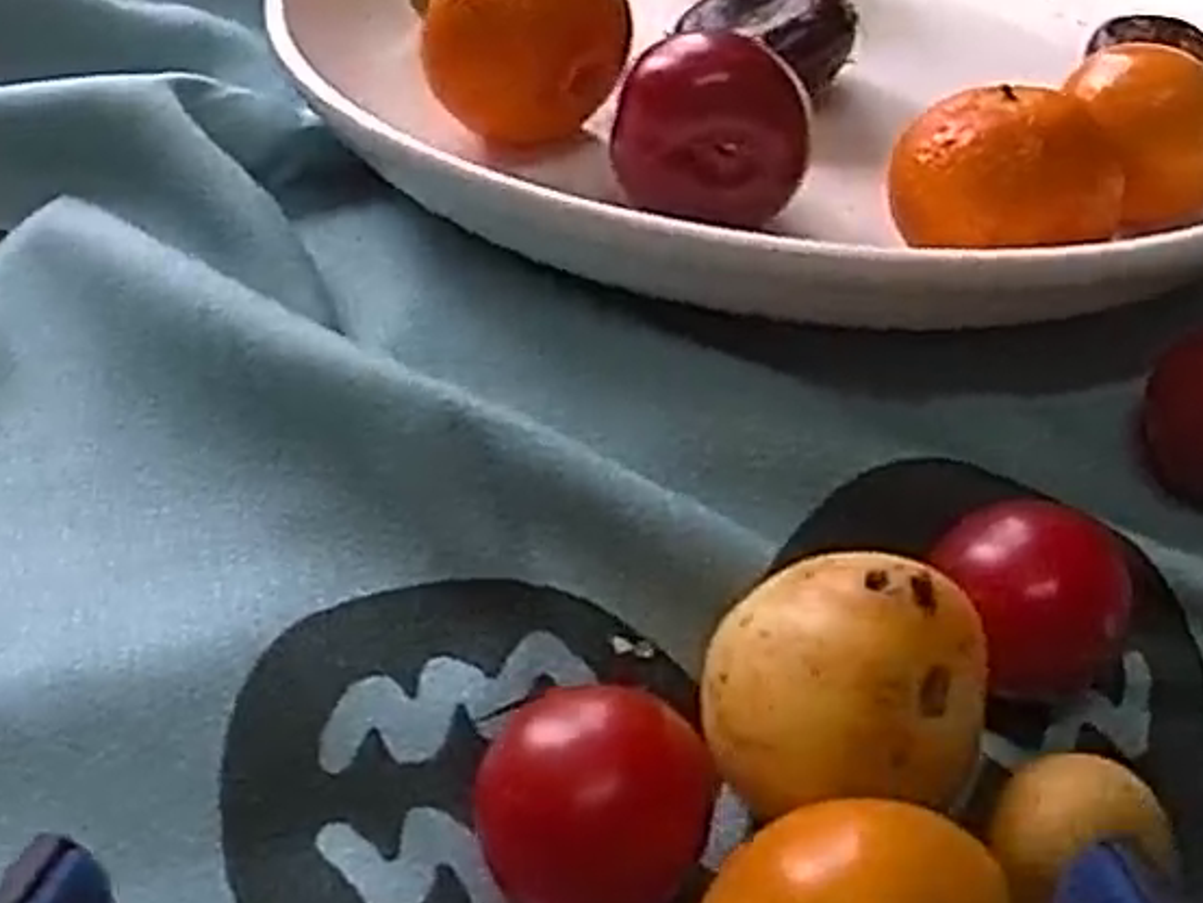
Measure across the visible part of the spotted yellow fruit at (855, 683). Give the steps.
Real size ≈ 3.7 cm
Opposite edges: (699, 691), (988, 677)
Apparent size = √((988 − 699)² + (691 − 677)²) = 289 px
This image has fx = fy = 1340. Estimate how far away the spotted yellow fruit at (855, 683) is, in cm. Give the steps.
Depth = focal length × real size / apparent size = 1340 × 3.7 / 289 = 17.2 cm
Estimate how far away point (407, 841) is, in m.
0.173
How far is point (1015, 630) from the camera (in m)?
0.175
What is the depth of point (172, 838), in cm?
17.3
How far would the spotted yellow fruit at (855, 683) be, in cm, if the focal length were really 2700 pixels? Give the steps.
Depth = focal length × real size / apparent size = 2700 × 3.7 / 289 = 34.6 cm
